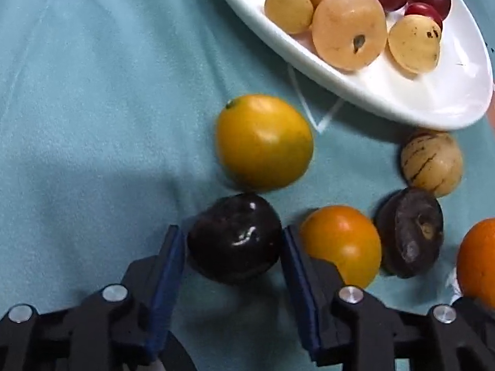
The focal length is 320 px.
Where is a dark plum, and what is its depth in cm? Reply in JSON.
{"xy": [233, 238], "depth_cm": 10.7}
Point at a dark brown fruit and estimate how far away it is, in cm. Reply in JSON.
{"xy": [410, 233], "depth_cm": 13.3}
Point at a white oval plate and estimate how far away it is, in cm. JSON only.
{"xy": [433, 103], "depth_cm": 18.6}
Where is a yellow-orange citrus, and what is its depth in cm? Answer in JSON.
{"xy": [263, 141], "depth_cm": 11.9}
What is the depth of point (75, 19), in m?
0.146
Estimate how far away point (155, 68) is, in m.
0.148
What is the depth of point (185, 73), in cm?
15.0
